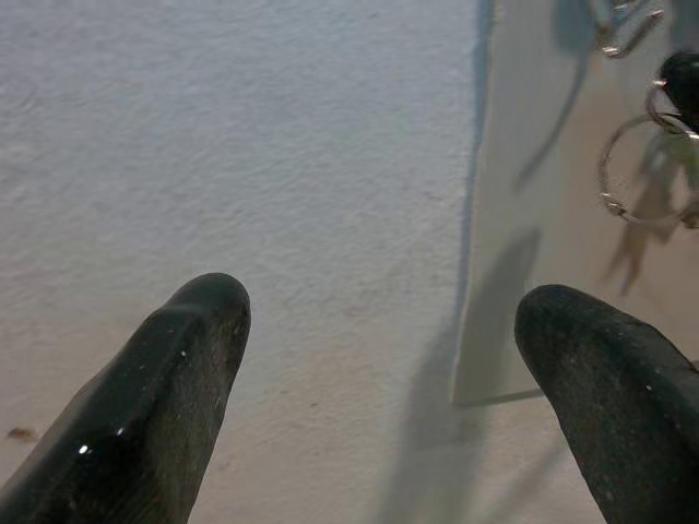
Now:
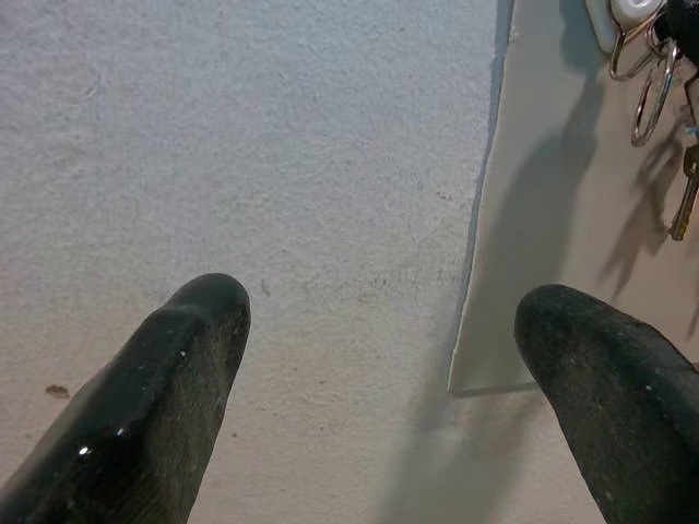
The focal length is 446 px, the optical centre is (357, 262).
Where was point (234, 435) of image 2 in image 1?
[223, 466]
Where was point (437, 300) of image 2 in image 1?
[433, 309]
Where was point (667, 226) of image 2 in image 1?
[678, 212]
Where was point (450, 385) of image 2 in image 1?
[453, 398]
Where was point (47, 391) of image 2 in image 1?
[10, 434]
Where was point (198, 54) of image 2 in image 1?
[146, 54]
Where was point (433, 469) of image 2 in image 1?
[440, 488]
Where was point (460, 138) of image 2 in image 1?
[446, 131]
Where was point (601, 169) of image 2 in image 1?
[602, 157]
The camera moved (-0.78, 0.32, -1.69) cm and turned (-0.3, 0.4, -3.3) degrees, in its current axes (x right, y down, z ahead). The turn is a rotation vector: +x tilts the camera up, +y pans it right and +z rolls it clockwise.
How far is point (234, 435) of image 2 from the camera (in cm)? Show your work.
In image 1: (223, 466)
Lens distortion: small
With the camera's turn undone = (223, 466) rotated by (0.3, -0.4, 3.3) degrees = (208, 456)
Shift in x = 208 - 234 = -26 px
Pixels from centre = 208 - 357 = -149 px
Depth = (focal length * move right - pixels from centre * move ahead) / shift = (446 * (-0.78) - (-149) * (-1.69)) / (-26) = (-347.88 - 251.81) / (-26) = -599.69 / (-26) = 23.1 cm
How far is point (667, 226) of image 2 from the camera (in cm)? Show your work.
In image 1: (678, 212)
Lens distortion: small
With the camera's turn undone = (678, 212) rotated by (0.3, -0.4, 3.3) degrees = (676, 228)
Shift in x = 676 - 667 = 9 px, too small to triangulate
Depth ≈ 24.6 cm
